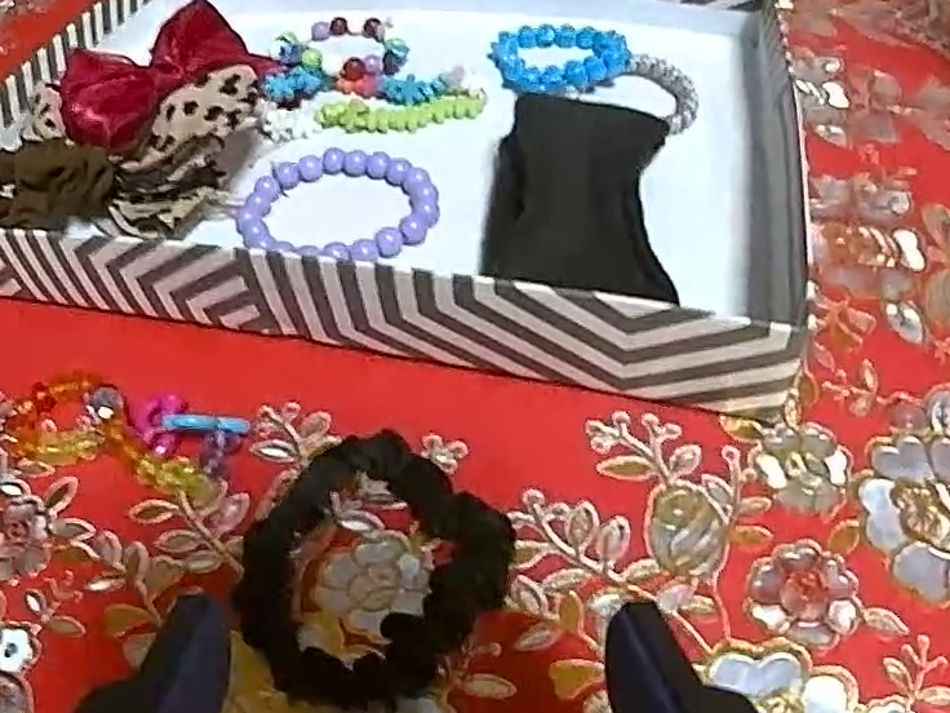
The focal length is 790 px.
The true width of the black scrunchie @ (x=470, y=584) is 6.4 centimetres.
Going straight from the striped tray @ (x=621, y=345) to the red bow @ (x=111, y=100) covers 23.3 centimetres.
